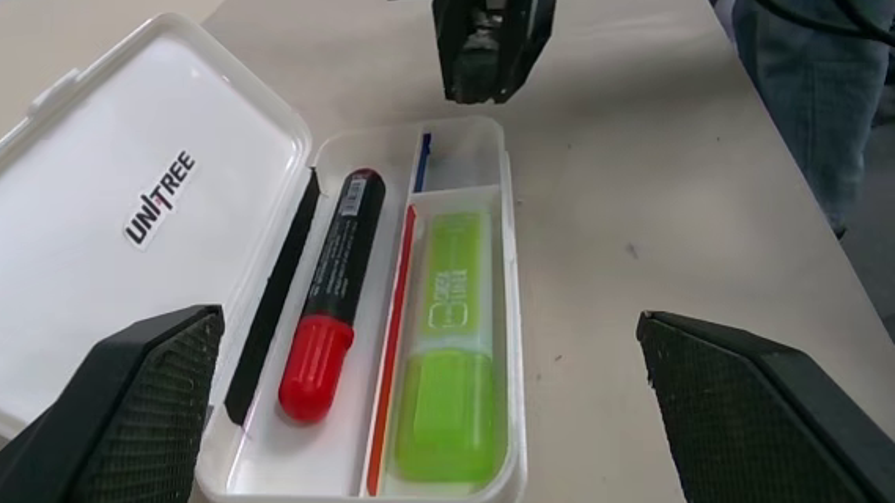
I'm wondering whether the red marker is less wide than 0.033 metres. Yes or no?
Yes.
